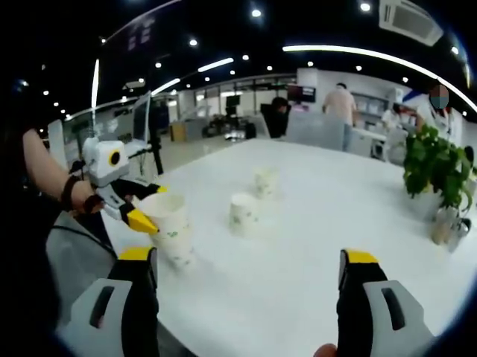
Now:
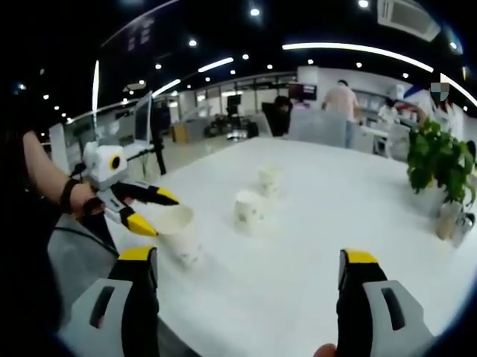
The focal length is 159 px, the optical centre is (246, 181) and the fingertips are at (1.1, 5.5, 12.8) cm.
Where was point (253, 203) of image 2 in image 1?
[247, 206]
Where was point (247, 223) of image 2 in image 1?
[241, 225]
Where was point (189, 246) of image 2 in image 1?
[181, 249]
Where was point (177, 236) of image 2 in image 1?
[170, 239]
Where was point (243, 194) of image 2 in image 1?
[238, 196]
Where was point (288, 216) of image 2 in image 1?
[283, 219]
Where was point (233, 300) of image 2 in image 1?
[226, 302]
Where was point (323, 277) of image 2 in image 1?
[317, 278]
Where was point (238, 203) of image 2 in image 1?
[232, 205]
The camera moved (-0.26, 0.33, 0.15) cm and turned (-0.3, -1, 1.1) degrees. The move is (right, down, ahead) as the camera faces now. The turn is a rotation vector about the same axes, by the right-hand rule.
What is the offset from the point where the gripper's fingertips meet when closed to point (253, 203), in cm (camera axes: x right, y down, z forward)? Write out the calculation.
In image 1: (247, 206)
Lens distortion: small
Without the rotation = (247, 206) rotated by (0.3, 1, -1.1) degrees = (250, 205)
Disparity in x = 250 - 253 = -3 px, too small to triangulate
Depth ≈ 30.3 cm
Right of the camera ≈ 1.3 cm
Down from the camera ≈ 4.4 cm
Offset = (right, down, depth) - fingertips = (1.3, 4.4, 30.3) - (1.1, 5.5, 12.8) = (0.2, -1.1, 17.5) cm
Is that point where the fingertips would close? no
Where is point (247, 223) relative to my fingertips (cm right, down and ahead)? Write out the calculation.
In image 1: (241, 225)
Lens distortion: small
Without the rotation = (241, 225) rotated by (0.3, 1, -1.1) degrees = (245, 224)
Disparity in x = 245 - 247 = -2 px, too small to triangulate
Depth ≈ 31.9 cm
Right of the camera ≈ 0.1 cm
Down from the camera ≈ 8.7 cm
Offset = (right, down, depth) - fingertips = (0.1, 8.7, 31.9) - (1.1, 5.5, 12.8) = (-1.0, 3.2, 19.1) cm
Is that point where the fingertips would close? no
